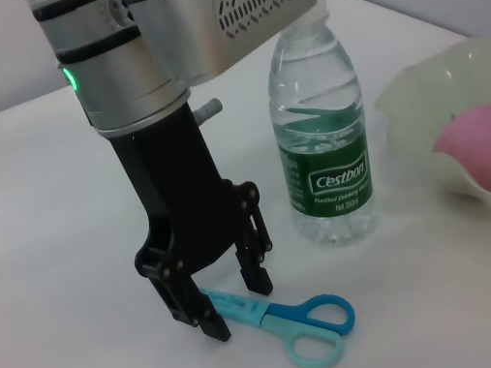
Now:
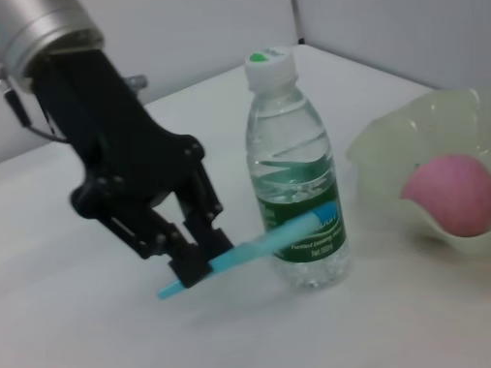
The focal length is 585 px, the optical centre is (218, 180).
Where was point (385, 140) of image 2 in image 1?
[418, 90]
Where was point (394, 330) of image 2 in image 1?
[421, 290]
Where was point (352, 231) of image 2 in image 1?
[378, 185]
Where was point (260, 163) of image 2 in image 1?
[284, 109]
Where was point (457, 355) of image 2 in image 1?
[489, 319]
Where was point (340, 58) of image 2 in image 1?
[369, 3]
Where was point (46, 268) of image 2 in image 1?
[59, 217]
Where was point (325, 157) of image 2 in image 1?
[355, 105]
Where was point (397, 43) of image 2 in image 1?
out of view
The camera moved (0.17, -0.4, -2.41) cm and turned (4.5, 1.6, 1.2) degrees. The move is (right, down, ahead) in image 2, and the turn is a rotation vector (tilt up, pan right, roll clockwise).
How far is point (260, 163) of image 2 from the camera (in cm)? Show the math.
Same point in image 1: (284, 109)
Lens distortion: small
With the camera's turn undone = (284, 109) rotated by (-4.5, -1.6, -1.2) degrees = (266, 154)
Parallax in y = 154 - 163 = -9 px, too small to triangulate
Depth ≈ 39.6 cm
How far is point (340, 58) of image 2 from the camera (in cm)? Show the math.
Same point in image 1: (369, 3)
Lens distortion: small
With the camera's turn undone = (369, 3) rotated by (-4.5, -1.6, -1.2) degrees = (346, 50)
Parallax in y = 50 - 58 = -8 px, too small to triangulate
Depth ≈ 82.4 cm
